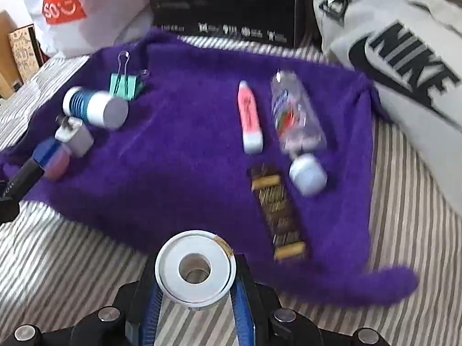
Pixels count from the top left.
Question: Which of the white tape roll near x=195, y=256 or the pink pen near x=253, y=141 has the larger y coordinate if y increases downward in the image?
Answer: the white tape roll

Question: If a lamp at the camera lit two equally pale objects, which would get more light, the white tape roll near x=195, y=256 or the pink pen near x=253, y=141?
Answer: the white tape roll

